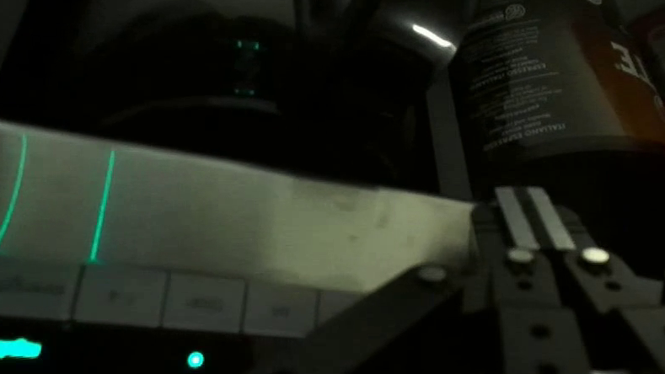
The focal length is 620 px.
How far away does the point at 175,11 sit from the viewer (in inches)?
9.39

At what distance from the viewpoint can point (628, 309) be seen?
0.330 feet

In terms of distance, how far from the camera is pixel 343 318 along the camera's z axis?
11.0cm

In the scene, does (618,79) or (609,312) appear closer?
(609,312)

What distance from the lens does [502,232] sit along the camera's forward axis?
14.7 centimetres

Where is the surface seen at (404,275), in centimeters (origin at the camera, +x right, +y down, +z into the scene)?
(1.4, 1.8, 12.2)

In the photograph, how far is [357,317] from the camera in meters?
0.109

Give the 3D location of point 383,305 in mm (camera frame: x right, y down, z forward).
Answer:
(9, 21, 113)

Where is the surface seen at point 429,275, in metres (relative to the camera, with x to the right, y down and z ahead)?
(0.019, 0.017, 0.119)

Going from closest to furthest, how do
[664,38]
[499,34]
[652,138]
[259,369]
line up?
[259,369] < [652,138] < [499,34] < [664,38]

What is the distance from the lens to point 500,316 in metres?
0.103

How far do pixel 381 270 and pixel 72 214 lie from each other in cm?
7.6

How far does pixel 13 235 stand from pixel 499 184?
210 millimetres

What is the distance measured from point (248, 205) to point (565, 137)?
18.5 centimetres

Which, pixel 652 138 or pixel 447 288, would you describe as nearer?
pixel 447 288

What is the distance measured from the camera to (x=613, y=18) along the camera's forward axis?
0.349 metres

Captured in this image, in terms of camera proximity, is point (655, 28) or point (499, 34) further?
point (655, 28)

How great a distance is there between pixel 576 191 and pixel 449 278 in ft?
0.682

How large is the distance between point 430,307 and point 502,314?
1.4cm

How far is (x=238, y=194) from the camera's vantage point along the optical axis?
163 millimetres

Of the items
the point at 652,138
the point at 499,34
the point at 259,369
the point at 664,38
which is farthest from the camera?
the point at 664,38

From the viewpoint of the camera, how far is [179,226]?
158mm

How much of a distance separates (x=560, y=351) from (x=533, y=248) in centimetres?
4.4
